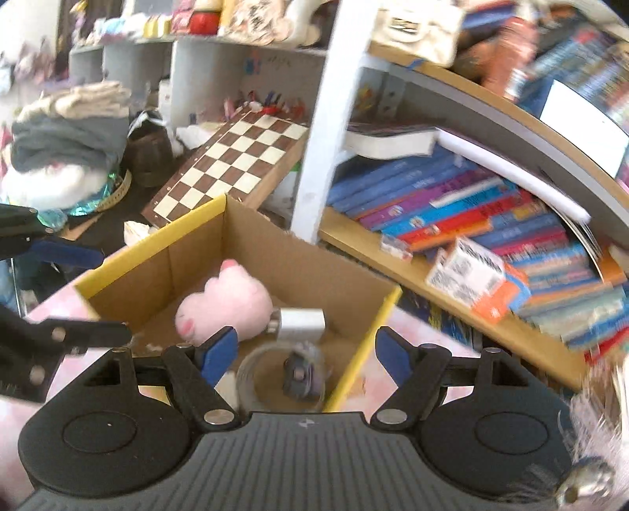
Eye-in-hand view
viewer distance to the surface at x=65, y=147: 12 in
viewer distance to the surface at x=321, y=325: 13 in
viewer distance to the surface at x=125, y=199: 17 in
viewer distance to the surface at x=191, y=75: 21 in
viewer distance to the surface at x=96, y=94: 12 in
